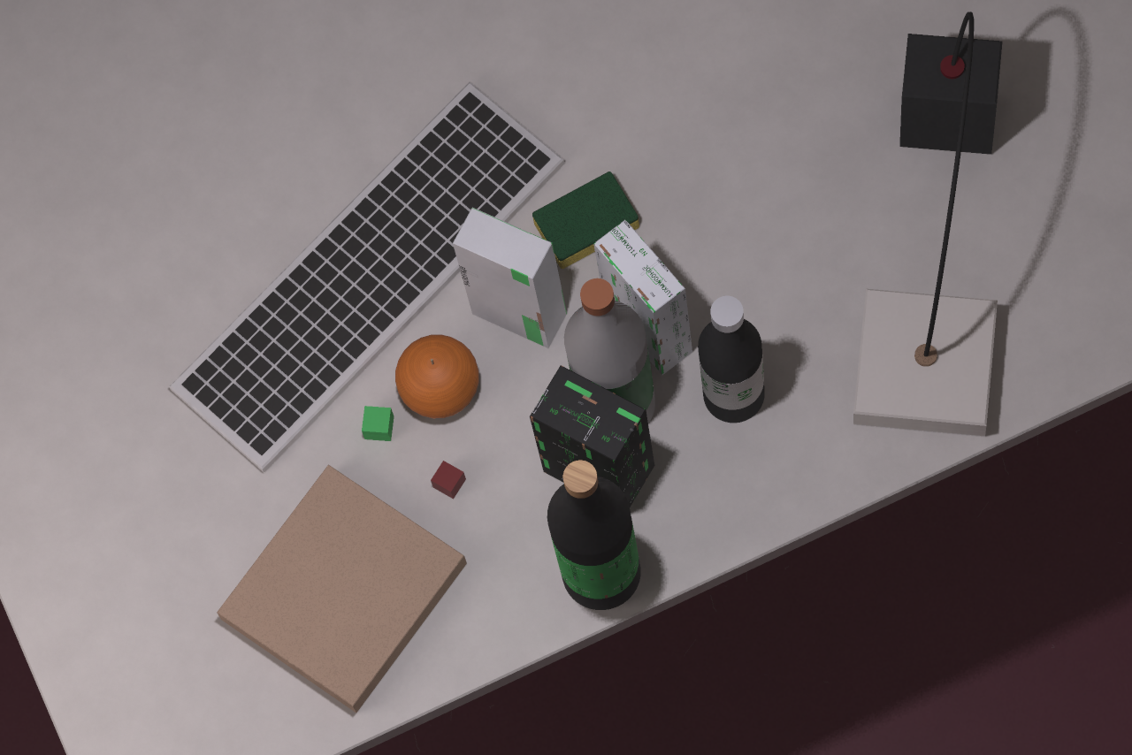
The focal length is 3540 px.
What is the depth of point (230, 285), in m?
3.528
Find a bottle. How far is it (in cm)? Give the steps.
Location: (610, 346)
Endpoints: (596, 383), (639, 318)
Size in the image = √((639 − 596)² + (383 − 318)²) = 78 px
Physical size ≈ 7.2 cm
Distance = focal length × physical size ÷ size in the image = 3540 × 7.2 ÷ 78 = 326.8 cm
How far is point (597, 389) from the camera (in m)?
3.284
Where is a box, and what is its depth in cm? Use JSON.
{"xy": [646, 293], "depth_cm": 330.4}
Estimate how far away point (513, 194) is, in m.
3.521
